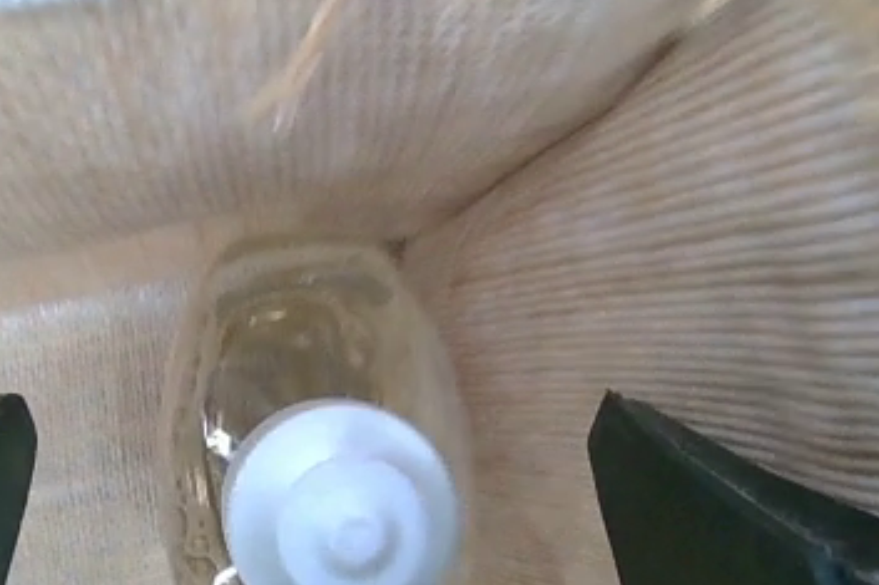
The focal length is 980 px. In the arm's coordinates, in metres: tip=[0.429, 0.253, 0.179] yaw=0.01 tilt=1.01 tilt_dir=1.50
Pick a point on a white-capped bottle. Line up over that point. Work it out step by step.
White-capped bottle: pixel (317, 434)
Spot straight below the gripper: (308, 419)
Gap right in the picture ≈ -0.001 m
Gap up in the picture ≈ -0.002 m
Picture right, in the arm's axes = (cos(yaw), sin(yaw)) = (cos(0.01), sin(0.01)) = (1.000, 0.010)
Picture up, in the arm's axes = (-sin(yaw), cos(yaw)) = (-0.010, 1.000)
Move = gap right * picture right + gap up * picture up = -0.001 * (1.000, 0.010) + (-0.002) * (-0.010, 1.000) = (-0.001, -0.002) m
Target = tip + move = (0.429, 0.253) + (-0.001, -0.002) = (0.428, 0.251) m
Distance to move = sqrt((-0.001)^2 + (-0.002)^2) = 0.002 m
Lined up to begin with (within 0.02 m)? 0.002 < 0.02, so yes
